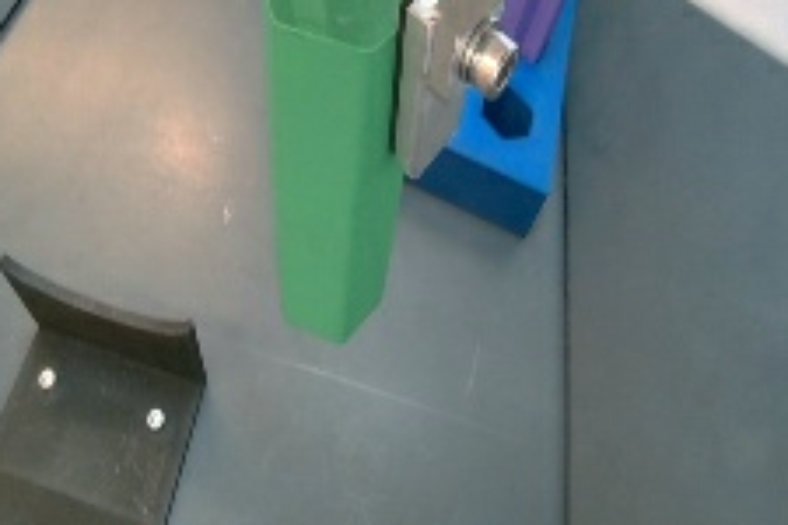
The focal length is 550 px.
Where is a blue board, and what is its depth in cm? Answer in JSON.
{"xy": [495, 176], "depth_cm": 41.7}
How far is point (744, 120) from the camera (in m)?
0.378
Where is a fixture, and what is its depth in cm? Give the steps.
Pixel: (75, 421)
Edges: (5, 407), (183, 458)
Size in the image = √((183 - 5)² + (458 - 407)²) = 185 px
True size ≈ 11.8 cm
Depth = focal length × true size / size in the image = 550 × 11.8 / 185 = 35.1 cm
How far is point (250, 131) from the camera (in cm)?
46.8
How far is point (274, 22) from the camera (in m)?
0.113
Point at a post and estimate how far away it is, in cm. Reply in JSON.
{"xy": [337, 194], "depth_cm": 13.7}
